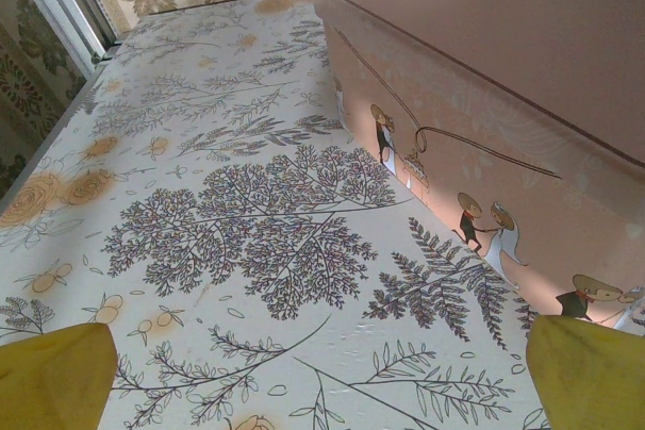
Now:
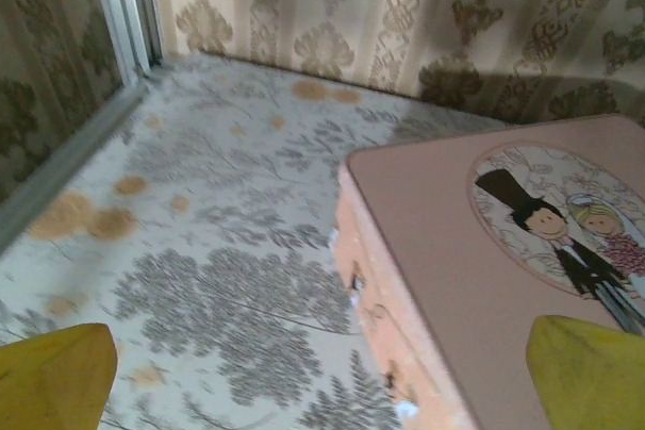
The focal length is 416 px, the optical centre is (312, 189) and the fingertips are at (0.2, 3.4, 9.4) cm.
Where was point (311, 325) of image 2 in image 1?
[346, 209]
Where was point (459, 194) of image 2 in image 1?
out of view
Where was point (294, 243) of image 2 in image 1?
[300, 137]
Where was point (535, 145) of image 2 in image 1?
out of view
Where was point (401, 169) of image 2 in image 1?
out of view
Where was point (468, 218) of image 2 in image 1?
out of view
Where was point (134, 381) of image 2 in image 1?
[146, 334]
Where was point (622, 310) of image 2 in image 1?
out of view
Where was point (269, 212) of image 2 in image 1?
[263, 119]
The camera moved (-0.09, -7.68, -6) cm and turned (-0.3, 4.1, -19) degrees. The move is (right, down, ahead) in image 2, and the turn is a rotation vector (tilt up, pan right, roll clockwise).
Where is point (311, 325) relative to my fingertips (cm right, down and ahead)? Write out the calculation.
In image 1: (346, 209)
Lens distortion: small
Corrected for the turn = (346, 209) rotated by (0.3, -4.1, 19) degrees = (309, 212)
Shift in y = 212 - 325 = -113 px
Pixels from centre = 212 - 189 = 23 px
Depth = (focal length * move down - pixels from centre * move ahead) / shift = (416 * (-7.68) - 23 * (-6)) / (-113) = (-3194.88 - (-138)) / (-113) = -3056.88 / (-113) = 27.1 cm
Right of the camera = (x - centre x) * depth / focal length = (311 - 312) * 27.1 / 416 = -0.1 cm
Down from the camera = (y - centre y) * depth / focal length = (325 - 189) * 27.1 / 416 = 8.9 cm
Offset = (right, down, depth) - fingertips = (-0.1, 8.9, 27.1) - (0.2, 3.4, 9.4) = (-0.3, 5.5, 17.7) cm
Between the fingers? no
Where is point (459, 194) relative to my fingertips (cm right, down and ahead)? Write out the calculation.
In image 1: out of view, so can't triangulate
Estimated depth: about 24.3 cm
Right of the camera = (x - centre x) * depth / focal length = (459 - 312) * 24.3 / 416 = 8.6 cm
Down from the camera = (y - centre y) * depth / focal length = (194 - 189) * 24.3 / 416 = 0.3 cm
Offset = (right, down, depth) - fingertips = (8.6, 0.3, 24.3) - (0.2, 3.4, 9.4) = (8.4, -3.1, 14.9) cm
Between the fingers? no
